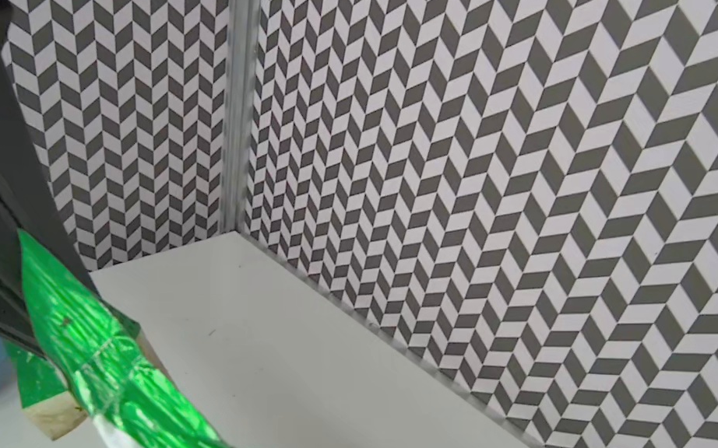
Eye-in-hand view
> Assess if the spot at pixel (90, 208) is at a larger distance from the camera than the spot at pixel (488, 305).
yes
> From the viewpoint of this shot, is the spot at pixel (68, 165) under 100 cm away?
yes
> Estimate depth: the spot at pixel (213, 94). Answer in centimetres.
Somewhere near 83.0 cm.
> How far away from the viewer does the spot at pixel (568, 170) sit? Answer in centimetres.
54.4 cm.
